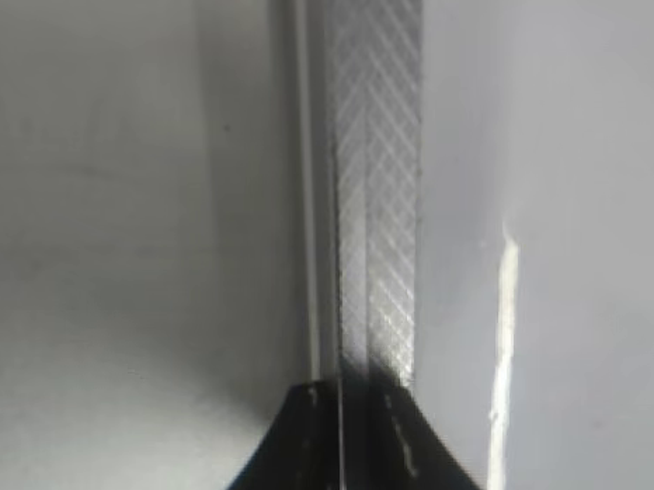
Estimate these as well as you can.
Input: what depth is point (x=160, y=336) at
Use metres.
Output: Roughly 0.111 m from the viewpoint.
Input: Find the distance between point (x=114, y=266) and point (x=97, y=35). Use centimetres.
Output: Straight line: 3.3 cm.
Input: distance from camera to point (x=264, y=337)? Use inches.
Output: About 4.6 in.
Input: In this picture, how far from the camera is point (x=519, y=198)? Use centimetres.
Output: Roughly 12.7 cm.
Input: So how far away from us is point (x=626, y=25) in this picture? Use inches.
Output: About 4.9 in.
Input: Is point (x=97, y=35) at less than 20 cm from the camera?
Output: yes
